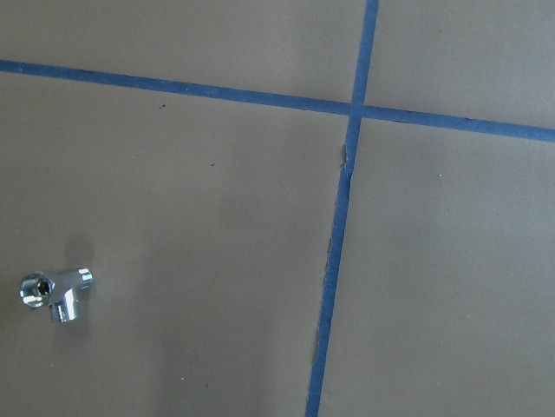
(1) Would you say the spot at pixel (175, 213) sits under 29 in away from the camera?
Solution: yes
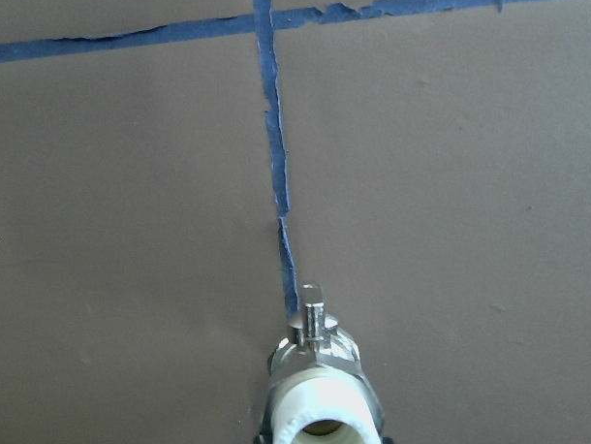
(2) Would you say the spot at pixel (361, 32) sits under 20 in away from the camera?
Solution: yes
